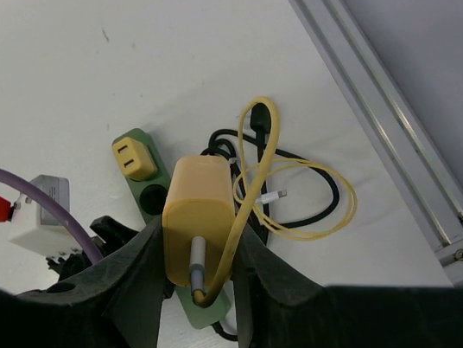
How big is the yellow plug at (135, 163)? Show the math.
True span ~ 5.2 cm
Edges: (123, 139), (143, 179)
Apparent span = sqrt((143 - 123)**2 + (179 - 139)**2) = 45 px
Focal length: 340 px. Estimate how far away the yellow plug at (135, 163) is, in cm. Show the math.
Depth = focal length * true span / apparent span = 340 * 5.2 / 45 = 39.3 cm
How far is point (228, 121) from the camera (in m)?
0.435
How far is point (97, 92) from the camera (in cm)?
47.2
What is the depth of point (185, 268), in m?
0.096
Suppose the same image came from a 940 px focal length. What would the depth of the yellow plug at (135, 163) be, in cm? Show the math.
Depth = focal length * true span / apparent span = 940 * 5.2 / 45 = 108.6 cm
